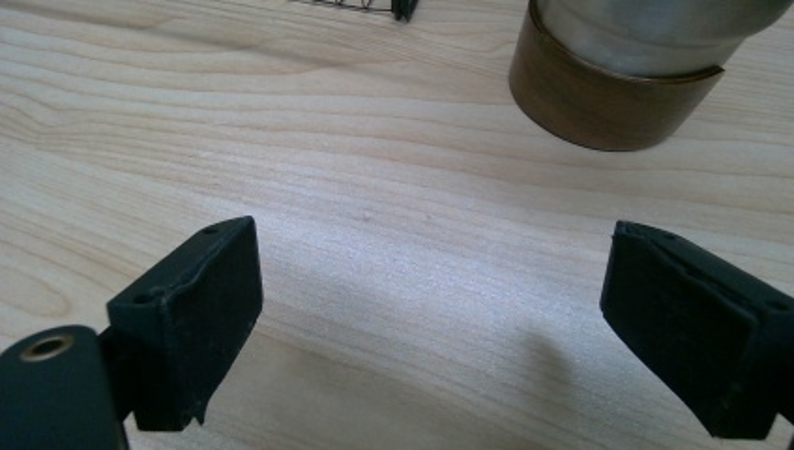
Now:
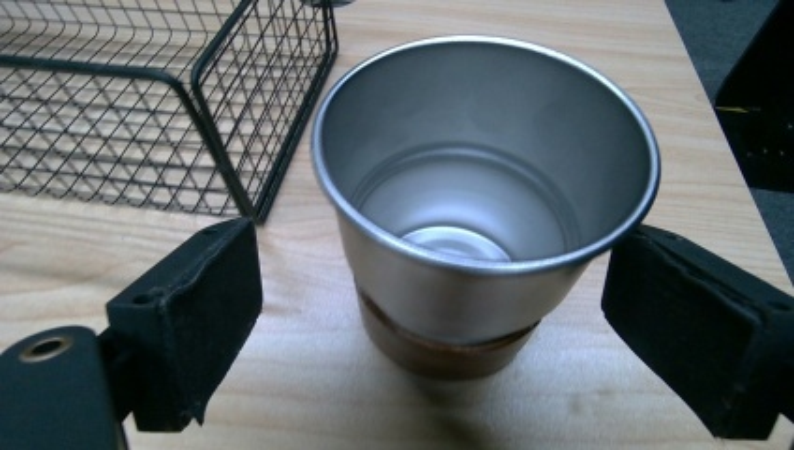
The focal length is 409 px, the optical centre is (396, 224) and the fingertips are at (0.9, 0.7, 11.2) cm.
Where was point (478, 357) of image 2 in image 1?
[646, 90]
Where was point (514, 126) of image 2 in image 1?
out of view
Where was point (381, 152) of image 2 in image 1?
out of view
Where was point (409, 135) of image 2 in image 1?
out of view
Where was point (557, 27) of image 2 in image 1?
out of view
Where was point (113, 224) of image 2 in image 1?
[261, 9]
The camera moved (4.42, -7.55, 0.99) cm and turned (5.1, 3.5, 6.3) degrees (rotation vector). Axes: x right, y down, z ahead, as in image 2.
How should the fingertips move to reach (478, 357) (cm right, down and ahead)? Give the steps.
Same point in image 1: (646, 90)
Lens distortion: small
With the camera's turn undone = (646, 90) rotated by (-5.1, -3.5, -6.3) degrees = (594, 109)
Shift in y = 109 − 357 = -248 px
Pixels from centre = 109 − 224 = -115 px
Depth = (focal length × move down − pixels from centre × move ahead) / shift = (409 × (-7.55) − (-115) × 0.99) / (-248) = (-3087.95 − (-113.85)) / (-248) = -2974.1 / (-248) = 12.0 cm
Right of the camera = (x − centre x) × depth / focal length = (478 − 396) × 12.0 / 409 = 2.4 cm
Down from the camera = (y − centre y) × depth / focal length = (357 − 224) × 12.0 / 409 = 3.9 cm
Offset = (right, down, depth) − fingertips = (2.4, 3.9, 12.0) − (0.9, 0.7, 11.2) = (1.5, 3.2, 0.8) cm
Between the fingers? no
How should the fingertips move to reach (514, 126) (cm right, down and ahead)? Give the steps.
Same point in image 1: out of view, so can't triangulate
Depth ≈ 13.0 cm
Right of the camera = (x − centre x) × depth / focal length = (514 − 396) × 13.0 / 409 = 3.8 cm
Down from the camera = (y − centre y) × depth / focal length = (126 − 224) × 13.0 / 409 = -3.1 cm
Offset = (right, down, depth) − fingertips = (3.8, -3.1, 13.0) − (0.9, 0.7, 11.2) = (2.9, -3.8, 1.8) cm
Between the fingers? no
